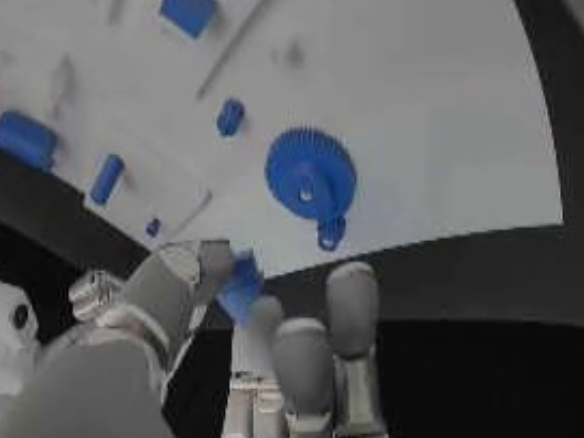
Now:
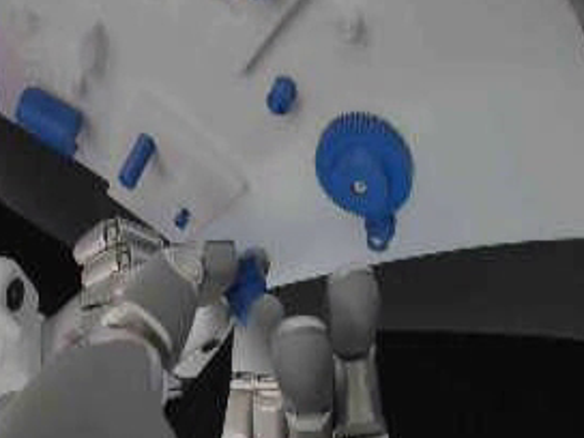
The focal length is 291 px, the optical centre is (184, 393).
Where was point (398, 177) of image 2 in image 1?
[342, 183]
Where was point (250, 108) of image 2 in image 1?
[204, 128]
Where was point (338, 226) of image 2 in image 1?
[291, 229]
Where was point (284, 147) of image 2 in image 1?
[237, 161]
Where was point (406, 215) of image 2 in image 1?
[353, 217]
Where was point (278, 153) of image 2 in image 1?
[233, 167]
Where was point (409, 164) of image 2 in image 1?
[351, 171]
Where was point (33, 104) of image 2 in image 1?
[10, 126]
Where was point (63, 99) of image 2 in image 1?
[38, 122]
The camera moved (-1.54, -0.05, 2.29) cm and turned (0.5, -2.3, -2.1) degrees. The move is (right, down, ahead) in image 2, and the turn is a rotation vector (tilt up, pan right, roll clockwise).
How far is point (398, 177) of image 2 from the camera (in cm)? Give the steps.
In image 1: (342, 183)
Lens distortion: too large to triangulate
Depth ≈ 12.0 cm
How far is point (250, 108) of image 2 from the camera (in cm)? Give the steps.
In image 1: (204, 128)
Lens distortion: too large to triangulate
Depth ≈ 15.0 cm
